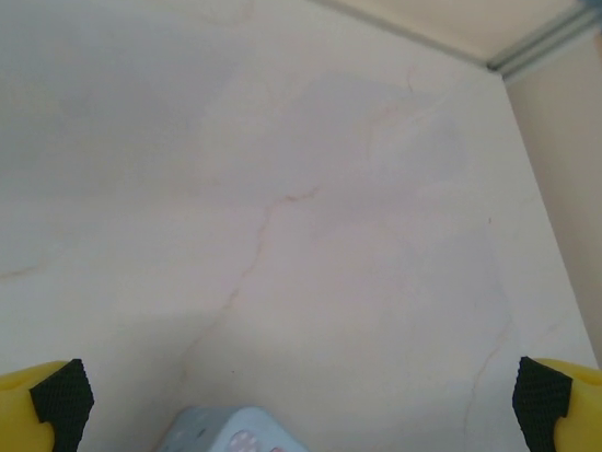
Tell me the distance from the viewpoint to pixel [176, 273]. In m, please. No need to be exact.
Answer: Its depth is about 0.29 metres.
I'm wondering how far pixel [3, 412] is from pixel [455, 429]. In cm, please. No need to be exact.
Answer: Looks like 40 centimetres.
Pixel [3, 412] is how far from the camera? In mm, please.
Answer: It's 69 millimetres away.
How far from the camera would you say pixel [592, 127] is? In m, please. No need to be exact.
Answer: Pixel [592, 127] sits about 0.62 metres away.
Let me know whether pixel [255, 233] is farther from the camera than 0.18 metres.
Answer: Yes
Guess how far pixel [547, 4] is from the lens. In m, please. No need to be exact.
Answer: Its depth is about 0.60 metres.
